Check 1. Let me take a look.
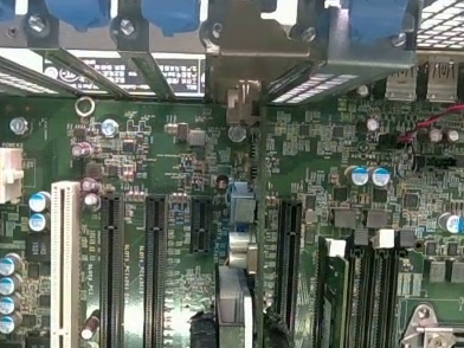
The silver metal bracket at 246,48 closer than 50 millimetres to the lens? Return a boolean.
False

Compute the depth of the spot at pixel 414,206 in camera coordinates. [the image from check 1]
222 millimetres.

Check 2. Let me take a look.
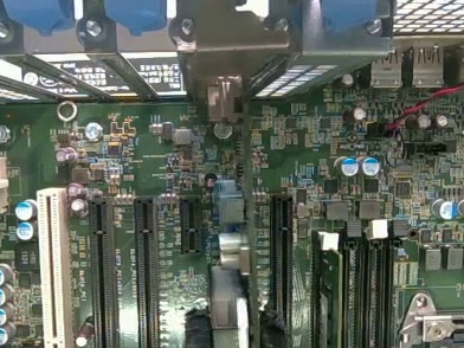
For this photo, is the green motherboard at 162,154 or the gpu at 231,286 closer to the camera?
The gpu.

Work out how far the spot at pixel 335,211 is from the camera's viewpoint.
214 millimetres.

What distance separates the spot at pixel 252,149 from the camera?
213 millimetres.

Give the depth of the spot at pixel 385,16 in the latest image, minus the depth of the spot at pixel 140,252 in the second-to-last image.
-111 millimetres.

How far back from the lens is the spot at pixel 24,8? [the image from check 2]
87 millimetres.

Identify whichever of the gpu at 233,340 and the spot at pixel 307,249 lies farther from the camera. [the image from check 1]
The spot at pixel 307,249.

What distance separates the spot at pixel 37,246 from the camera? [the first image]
210 millimetres.

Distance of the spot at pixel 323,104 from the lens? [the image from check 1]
217 millimetres.

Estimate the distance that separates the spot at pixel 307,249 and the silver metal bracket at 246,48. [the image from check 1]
135 millimetres.

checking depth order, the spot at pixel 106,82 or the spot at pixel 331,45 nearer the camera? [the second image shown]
The spot at pixel 331,45.

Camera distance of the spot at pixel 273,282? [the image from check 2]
216 millimetres.

